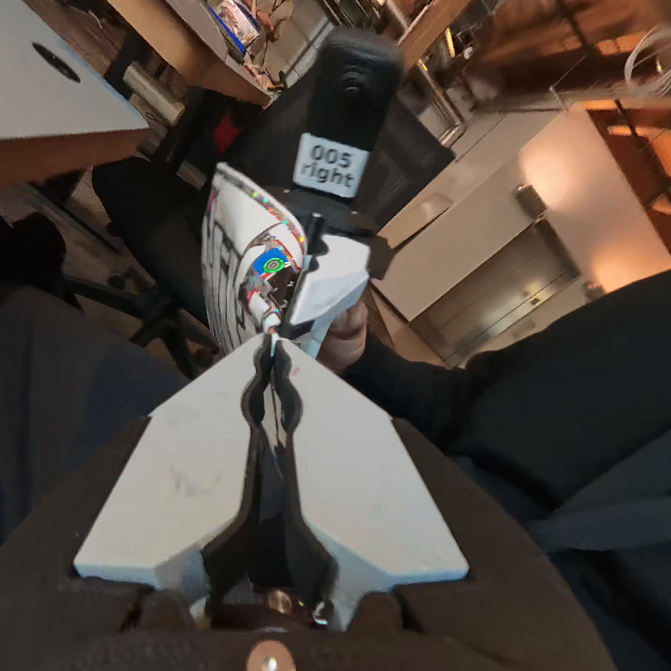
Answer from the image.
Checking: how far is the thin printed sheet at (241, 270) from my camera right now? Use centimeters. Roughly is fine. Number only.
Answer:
16
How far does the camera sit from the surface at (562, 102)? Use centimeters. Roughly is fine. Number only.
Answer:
520
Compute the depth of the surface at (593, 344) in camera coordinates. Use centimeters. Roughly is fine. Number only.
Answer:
29
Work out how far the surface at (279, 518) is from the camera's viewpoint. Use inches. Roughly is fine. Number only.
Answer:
10
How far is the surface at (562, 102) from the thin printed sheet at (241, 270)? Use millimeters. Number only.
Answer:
6060
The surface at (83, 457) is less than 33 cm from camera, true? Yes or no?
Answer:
yes
